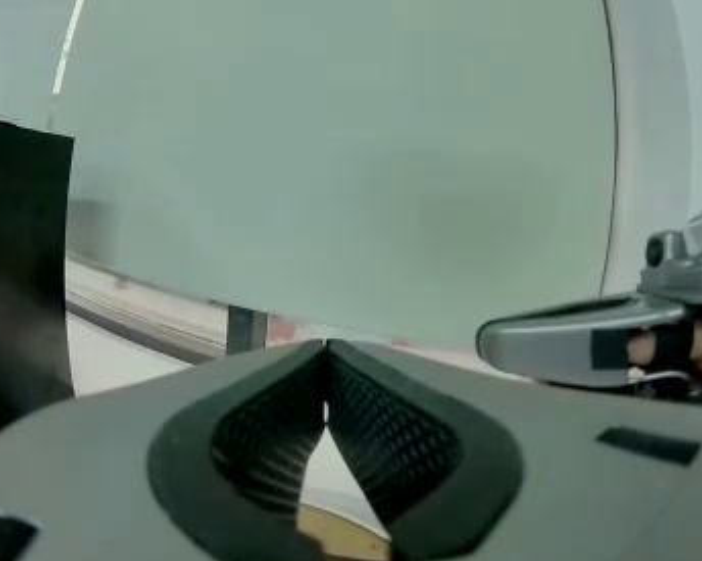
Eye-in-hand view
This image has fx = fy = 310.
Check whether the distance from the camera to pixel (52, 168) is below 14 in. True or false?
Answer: False.
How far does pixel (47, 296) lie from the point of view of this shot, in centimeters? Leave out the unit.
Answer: 56.0
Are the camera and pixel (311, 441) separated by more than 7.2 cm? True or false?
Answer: True.
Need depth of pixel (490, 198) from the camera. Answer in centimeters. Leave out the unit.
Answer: 65.4
